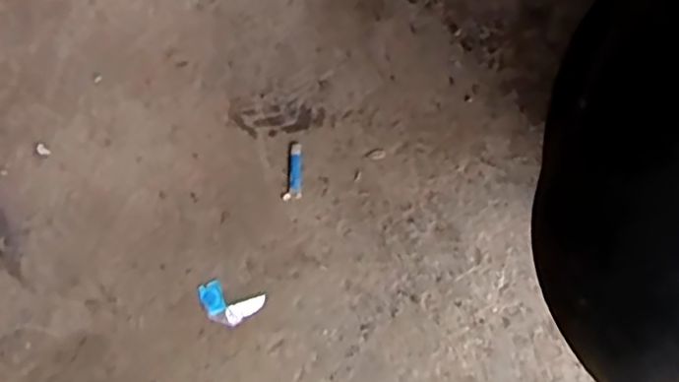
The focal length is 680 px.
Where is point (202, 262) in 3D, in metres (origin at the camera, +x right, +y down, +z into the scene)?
(-0.099, 0.051, 0.487)

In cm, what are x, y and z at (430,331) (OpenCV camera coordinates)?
(6.3, 9.7, 46.7)

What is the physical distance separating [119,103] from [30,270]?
0.144 metres

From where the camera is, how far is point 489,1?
0.573m

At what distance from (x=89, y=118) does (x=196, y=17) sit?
0.405 ft

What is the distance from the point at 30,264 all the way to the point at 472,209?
1.063 ft

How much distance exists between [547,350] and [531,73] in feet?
0.719

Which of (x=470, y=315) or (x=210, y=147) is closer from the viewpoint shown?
(x=470, y=315)

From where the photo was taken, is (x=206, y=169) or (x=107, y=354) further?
(x=206, y=169)

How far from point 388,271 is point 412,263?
1.9cm

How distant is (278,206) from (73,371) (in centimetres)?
18.1

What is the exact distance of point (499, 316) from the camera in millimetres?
468

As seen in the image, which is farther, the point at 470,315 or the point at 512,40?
the point at 512,40

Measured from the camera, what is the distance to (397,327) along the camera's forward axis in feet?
1.536

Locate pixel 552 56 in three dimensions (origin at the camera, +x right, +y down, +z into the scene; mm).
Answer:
(172, -108, 545)

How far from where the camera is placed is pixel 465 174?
0.511m

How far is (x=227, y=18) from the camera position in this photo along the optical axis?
56.8 centimetres

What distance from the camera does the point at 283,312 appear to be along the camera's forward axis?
0.472 meters

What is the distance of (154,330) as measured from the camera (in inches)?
18.42

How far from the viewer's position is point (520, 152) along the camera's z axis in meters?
0.518

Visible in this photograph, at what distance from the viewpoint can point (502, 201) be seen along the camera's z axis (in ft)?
1.651
